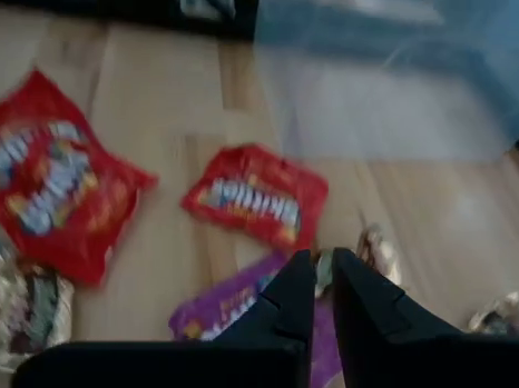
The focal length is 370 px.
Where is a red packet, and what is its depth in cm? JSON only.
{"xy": [256, 194], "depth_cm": 23.0}
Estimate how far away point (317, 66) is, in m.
0.316
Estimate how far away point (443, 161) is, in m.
0.320
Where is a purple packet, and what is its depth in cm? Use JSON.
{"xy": [206, 315], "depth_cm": 17.9}
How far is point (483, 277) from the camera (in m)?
0.250
